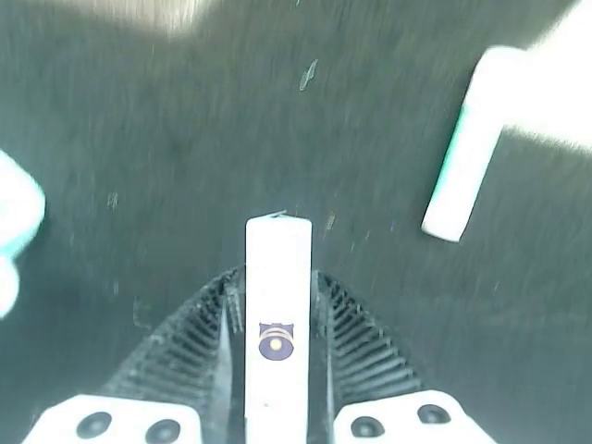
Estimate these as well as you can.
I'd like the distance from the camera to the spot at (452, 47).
21.0 cm

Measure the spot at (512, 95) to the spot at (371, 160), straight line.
7.6 cm

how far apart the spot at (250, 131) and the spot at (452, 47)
11.1 cm

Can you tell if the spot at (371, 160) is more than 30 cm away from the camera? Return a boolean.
false

